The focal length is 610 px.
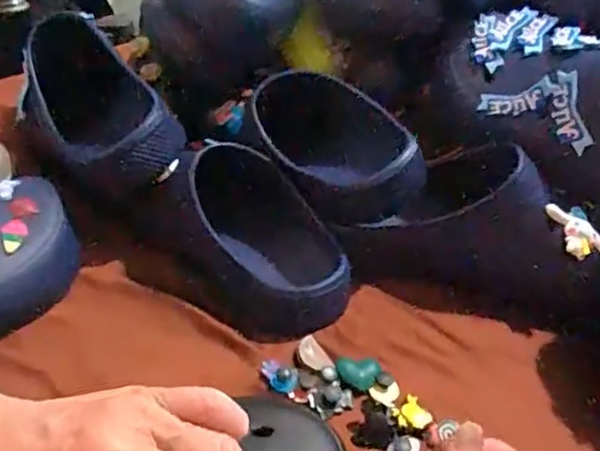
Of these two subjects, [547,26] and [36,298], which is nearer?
[36,298]

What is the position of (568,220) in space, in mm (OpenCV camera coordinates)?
(205, -3, 468)

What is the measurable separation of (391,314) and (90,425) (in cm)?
29.5

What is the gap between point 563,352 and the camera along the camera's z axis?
1.512 feet

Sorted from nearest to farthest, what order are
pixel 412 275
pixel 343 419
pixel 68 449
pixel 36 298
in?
1. pixel 68 449
2. pixel 343 419
3. pixel 36 298
4. pixel 412 275

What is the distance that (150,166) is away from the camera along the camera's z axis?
494 millimetres

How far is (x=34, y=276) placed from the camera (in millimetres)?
445

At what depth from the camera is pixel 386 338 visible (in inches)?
18.49

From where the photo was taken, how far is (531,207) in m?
0.474

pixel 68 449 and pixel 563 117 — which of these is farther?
pixel 563 117

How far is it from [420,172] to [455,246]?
0.066 m

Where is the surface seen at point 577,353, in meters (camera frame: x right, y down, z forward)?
(0.206, 0.095, 0.454)

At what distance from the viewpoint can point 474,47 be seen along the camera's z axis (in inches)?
21.08

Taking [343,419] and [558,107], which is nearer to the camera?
[343,419]

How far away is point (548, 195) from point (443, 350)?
0.145 metres

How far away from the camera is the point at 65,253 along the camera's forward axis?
46.8cm

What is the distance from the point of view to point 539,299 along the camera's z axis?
0.476 meters

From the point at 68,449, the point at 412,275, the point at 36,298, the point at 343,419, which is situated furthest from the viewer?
the point at 412,275

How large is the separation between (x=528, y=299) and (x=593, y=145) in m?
0.128

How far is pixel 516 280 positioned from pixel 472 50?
20.5 cm

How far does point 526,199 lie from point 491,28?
6.46 inches

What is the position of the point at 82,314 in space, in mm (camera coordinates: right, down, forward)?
(-163, 67, 460)

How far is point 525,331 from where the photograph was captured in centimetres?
47.9
